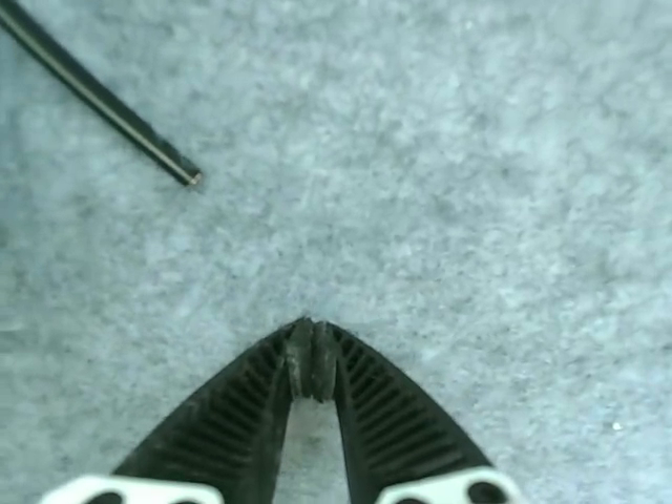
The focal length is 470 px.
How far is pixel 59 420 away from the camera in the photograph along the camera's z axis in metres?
0.17

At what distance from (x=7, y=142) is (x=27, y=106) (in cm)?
1.3

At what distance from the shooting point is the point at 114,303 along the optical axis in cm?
16.0

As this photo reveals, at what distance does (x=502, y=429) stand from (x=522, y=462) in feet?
0.06

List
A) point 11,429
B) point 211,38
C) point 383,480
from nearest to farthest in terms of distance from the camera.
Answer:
point 383,480, point 211,38, point 11,429

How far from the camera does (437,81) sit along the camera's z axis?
0.15 metres

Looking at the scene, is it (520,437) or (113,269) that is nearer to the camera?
(113,269)

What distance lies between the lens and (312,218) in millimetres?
155

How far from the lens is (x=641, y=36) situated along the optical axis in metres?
0.14

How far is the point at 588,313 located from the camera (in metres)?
0.17

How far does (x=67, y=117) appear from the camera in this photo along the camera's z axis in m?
0.15

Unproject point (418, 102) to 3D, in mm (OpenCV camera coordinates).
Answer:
(22, -47, 148)

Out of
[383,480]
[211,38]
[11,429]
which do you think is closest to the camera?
[383,480]

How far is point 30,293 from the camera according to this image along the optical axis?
158 mm

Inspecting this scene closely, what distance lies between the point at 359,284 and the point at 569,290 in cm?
7.3

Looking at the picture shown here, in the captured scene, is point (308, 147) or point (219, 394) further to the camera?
point (308, 147)

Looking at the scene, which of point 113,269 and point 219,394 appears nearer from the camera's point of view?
point 219,394

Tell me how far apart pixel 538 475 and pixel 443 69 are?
0.15m

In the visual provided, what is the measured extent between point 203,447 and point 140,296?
0.09m

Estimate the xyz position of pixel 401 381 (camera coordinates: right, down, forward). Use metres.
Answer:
(0.012, 0.029, 0.106)

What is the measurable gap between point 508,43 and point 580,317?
95 mm

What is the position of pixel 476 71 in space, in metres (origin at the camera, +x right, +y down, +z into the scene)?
(0.040, -0.056, 0.147)

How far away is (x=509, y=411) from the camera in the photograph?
0.18 metres
